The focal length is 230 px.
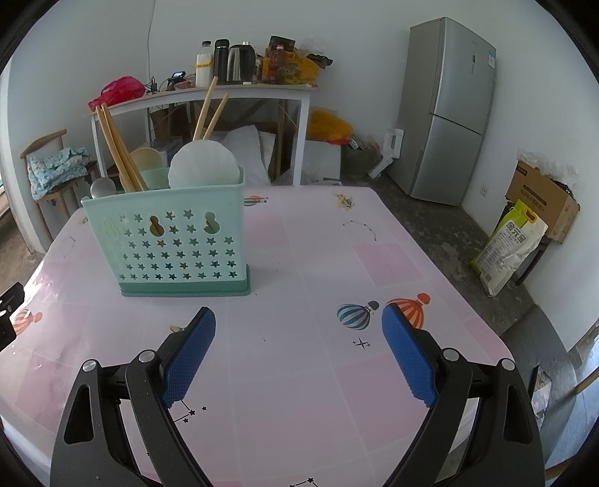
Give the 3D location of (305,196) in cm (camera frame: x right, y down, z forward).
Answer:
(1.8, -10.9, 48.7)

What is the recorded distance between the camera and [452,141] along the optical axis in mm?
1356

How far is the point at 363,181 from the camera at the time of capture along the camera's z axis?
187.1cm

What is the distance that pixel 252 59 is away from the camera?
2.412 ft

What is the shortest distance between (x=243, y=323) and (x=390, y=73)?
2.296m

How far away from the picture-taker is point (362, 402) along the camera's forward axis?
0.582 feet

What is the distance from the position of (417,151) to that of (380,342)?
1784mm

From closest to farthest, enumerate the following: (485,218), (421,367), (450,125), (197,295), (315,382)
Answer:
(421,367)
(315,382)
(197,295)
(450,125)
(485,218)

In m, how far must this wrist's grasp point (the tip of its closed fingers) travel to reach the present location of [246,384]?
0.118

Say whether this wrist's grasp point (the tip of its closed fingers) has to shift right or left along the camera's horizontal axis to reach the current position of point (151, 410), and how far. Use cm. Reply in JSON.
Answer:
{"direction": "left", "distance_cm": 4.0}

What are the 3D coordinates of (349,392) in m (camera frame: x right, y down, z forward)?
(0.051, 0.139, 0.187)

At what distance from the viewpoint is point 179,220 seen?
0.646ft

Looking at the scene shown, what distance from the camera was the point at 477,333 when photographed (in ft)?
0.778

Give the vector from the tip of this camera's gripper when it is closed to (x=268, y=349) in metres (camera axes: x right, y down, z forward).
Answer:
(-0.030, 0.068, 0.091)

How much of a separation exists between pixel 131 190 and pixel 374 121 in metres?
2.203

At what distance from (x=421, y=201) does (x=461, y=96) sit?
97.8 cm

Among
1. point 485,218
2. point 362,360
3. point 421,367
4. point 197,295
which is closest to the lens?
point 421,367

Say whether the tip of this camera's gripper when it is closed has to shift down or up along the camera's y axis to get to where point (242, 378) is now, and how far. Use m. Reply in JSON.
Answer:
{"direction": "down", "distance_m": 0.088}

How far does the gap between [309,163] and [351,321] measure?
60.36 inches

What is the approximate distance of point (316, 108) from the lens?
178.9 centimetres

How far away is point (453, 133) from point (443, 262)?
3.440 feet

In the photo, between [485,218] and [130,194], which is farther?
[485,218]

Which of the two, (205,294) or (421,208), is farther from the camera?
(421,208)

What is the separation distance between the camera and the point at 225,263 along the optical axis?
241 millimetres

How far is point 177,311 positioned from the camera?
24.0 cm

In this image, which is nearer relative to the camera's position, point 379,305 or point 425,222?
point 379,305

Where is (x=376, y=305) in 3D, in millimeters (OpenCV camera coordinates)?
(103, 75, 278)
